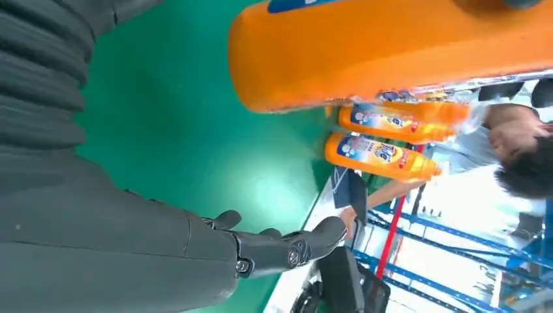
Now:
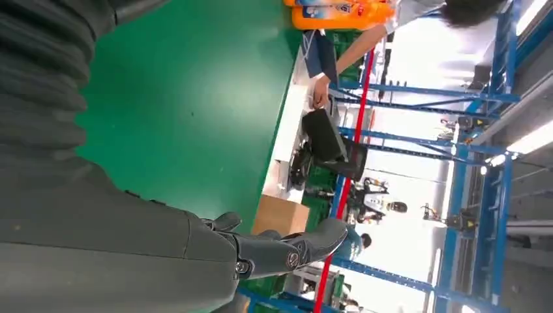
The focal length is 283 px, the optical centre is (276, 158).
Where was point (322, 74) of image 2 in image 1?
[349, 207]
